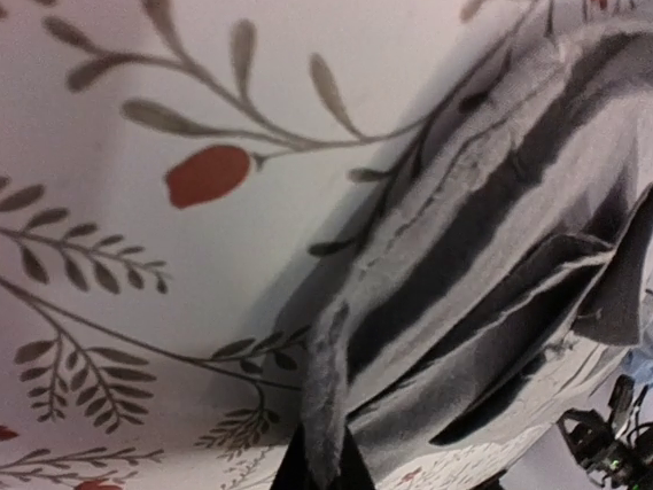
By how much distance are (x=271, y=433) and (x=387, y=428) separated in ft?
0.131

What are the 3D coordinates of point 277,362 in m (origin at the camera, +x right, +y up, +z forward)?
(-0.009, -0.022, 0.072)

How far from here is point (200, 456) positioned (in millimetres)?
79

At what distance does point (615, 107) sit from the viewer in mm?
74

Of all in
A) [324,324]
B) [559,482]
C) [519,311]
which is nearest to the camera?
[324,324]

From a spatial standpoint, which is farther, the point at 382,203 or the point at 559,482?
the point at 559,482

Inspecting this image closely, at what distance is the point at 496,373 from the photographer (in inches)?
4.82

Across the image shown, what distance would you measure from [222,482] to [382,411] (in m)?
0.049

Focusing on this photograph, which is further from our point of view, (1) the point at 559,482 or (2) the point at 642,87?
(1) the point at 559,482

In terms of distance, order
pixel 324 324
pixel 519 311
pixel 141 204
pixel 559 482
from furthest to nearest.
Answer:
1. pixel 559 482
2. pixel 519 311
3. pixel 324 324
4. pixel 141 204

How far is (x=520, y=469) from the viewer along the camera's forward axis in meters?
0.789

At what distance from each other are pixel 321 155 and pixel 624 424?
25.42 inches

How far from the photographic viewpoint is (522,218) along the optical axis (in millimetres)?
76

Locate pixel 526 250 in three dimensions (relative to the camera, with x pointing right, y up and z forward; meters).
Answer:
(0.049, -0.001, 0.088)

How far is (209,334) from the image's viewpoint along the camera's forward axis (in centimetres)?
6.0

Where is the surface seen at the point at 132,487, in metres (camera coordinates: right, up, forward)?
(-0.047, -0.059, 0.074)

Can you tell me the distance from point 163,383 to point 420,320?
50mm

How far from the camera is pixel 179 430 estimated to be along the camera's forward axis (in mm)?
70

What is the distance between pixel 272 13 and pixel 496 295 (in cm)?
8.2

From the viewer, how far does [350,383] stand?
3.06 inches

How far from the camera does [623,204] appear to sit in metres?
0.111

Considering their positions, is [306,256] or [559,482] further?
[559,482]

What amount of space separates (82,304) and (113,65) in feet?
0.102
